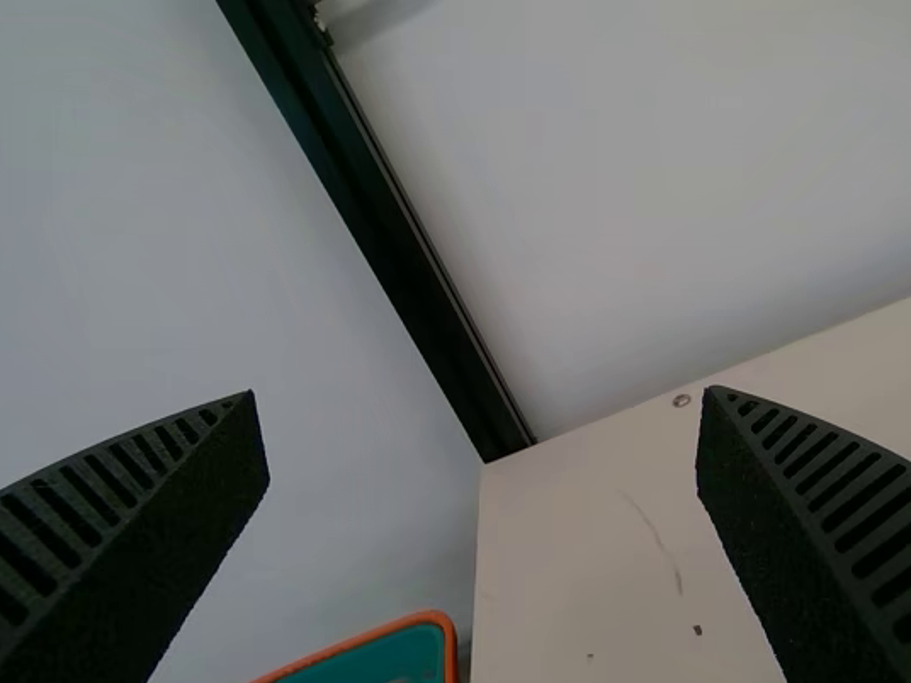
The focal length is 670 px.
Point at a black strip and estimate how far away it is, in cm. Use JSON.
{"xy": [284, 46], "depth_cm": 41.7}
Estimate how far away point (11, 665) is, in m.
0.067
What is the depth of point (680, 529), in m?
0.401
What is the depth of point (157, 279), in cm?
51.8
